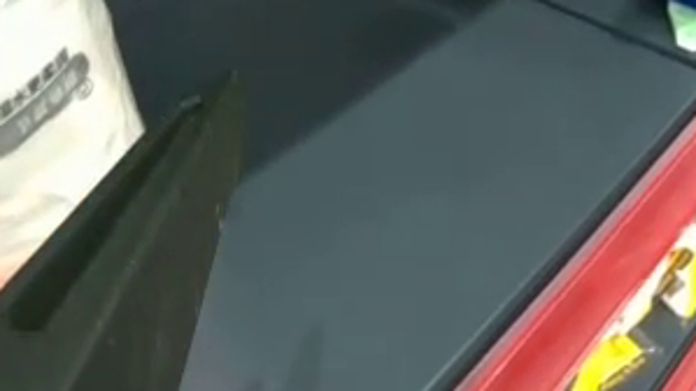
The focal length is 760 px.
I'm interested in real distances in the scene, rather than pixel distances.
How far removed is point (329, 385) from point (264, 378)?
0.084 ft

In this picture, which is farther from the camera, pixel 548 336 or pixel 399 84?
pixel 399 84

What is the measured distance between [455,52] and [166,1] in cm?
19.3

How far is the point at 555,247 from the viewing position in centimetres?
31.8

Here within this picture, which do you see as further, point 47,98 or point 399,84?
point 399,84

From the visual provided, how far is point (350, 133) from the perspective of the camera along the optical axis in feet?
1.27

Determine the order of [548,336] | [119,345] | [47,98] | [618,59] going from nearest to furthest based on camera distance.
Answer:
1. [119,345]
2. [47,98]
3. [548,336]
4. [618,59]

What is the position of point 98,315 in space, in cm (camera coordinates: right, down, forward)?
(-2.6, 1.2, 8.8)

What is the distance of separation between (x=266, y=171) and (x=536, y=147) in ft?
0.43

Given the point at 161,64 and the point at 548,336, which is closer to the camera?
the point at 548,336

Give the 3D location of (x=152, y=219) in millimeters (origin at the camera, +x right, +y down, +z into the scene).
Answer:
(-24, 3, 101)

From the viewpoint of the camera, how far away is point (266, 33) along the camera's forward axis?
45.9 centimetres

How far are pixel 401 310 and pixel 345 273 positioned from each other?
3.2cm

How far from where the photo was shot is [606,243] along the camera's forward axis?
32.5 cm

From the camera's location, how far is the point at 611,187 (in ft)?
1.10

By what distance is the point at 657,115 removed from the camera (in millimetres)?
363

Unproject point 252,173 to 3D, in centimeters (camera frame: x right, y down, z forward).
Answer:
(-4.4, -1.1, 38.1)

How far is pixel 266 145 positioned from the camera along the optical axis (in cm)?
39.2

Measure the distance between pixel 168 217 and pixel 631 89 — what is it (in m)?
0.33

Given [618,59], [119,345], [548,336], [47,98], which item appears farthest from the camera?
[618,59]

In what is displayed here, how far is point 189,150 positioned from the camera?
0.375 ft

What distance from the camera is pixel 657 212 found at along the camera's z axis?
0.35 metres

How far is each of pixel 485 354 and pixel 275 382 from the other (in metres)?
0.08
